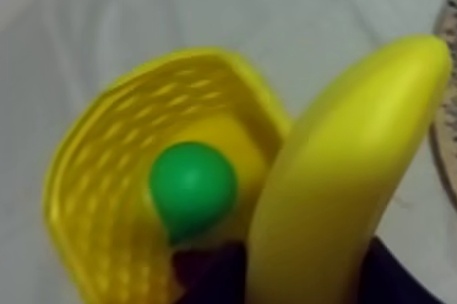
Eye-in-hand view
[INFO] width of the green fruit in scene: 6.4cm
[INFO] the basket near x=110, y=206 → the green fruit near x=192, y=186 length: 6.9cm
